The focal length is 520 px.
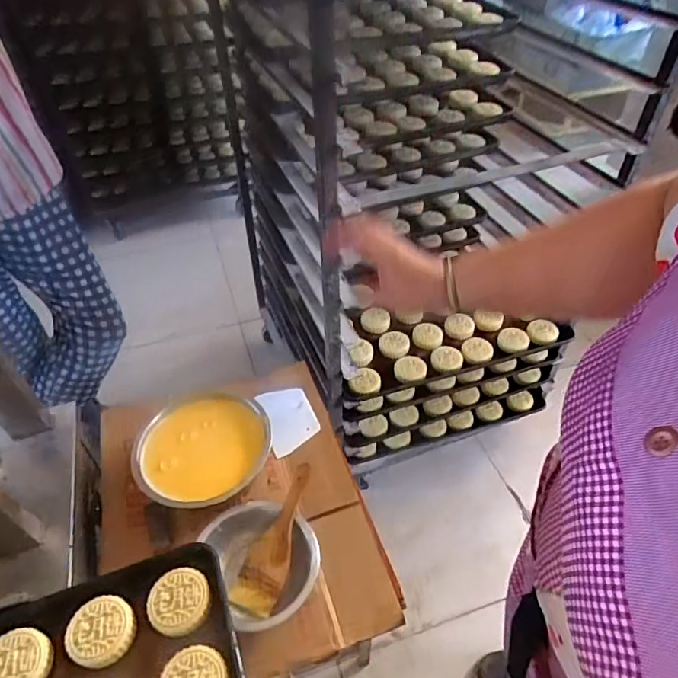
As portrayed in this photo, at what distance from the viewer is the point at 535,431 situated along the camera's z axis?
155.0 centimetres

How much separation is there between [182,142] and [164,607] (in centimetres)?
218.7

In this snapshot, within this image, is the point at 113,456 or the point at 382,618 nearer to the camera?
the point at 382,618

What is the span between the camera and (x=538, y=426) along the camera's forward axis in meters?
1.55

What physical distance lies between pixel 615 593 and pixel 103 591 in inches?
23.26

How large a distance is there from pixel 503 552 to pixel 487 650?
0.24m

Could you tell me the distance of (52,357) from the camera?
4.205ft

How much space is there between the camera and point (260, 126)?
1.22m

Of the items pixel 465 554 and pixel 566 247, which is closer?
pixel 566 247

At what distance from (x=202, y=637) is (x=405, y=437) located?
2.642 feet

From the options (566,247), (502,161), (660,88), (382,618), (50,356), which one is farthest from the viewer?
(502,161)

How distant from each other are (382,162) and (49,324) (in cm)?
90.1

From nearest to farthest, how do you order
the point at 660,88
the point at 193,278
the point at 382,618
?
the point at 382,618 < the point at 660,88 < the point at 193,278

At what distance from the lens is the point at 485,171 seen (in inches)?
56.11

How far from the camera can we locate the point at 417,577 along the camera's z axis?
4.248 ft

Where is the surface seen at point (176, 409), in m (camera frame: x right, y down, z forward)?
(-0.286, 0.124, 0.913)

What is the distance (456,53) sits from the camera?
128.0 cm

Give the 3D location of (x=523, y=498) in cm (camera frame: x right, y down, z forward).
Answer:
(52.7, 45.6, 148.3)

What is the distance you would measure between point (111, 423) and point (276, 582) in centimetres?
46.9

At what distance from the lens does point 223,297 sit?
7.541 feet

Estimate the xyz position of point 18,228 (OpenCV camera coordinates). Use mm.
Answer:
(-637, -219, 1033)

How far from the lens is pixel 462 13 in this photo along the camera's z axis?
123.5 centimetres

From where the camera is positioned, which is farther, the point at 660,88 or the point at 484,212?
the point at 484,212
